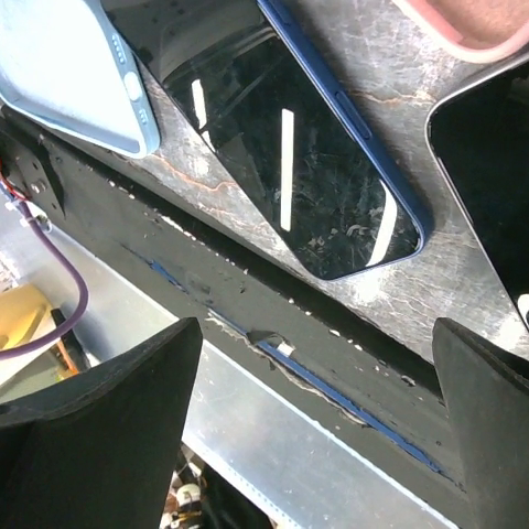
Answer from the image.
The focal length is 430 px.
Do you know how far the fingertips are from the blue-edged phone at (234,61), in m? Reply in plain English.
Right now, the blue-edged phone at (234,61) is 0.094 meters from the gripper tips.

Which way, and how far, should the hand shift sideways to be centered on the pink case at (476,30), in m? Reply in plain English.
Measured sideways from the fingers, the position of the pink case at (476,30) is 0.038 meters right.

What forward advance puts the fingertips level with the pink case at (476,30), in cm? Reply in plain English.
The forward distance from the fingertips along the tool axis to the pink case at (476,30) is 2.6 centimeters.

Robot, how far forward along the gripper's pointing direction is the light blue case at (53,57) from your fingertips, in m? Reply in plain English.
Moving straight along its axis, the tool tip reaches the level of the light blue case at (53,57) after 0.149 meters.

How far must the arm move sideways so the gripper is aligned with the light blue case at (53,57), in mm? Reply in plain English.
The TCP must translate sideways to align with the light blue case at (53,57), by 138 millimeters left.

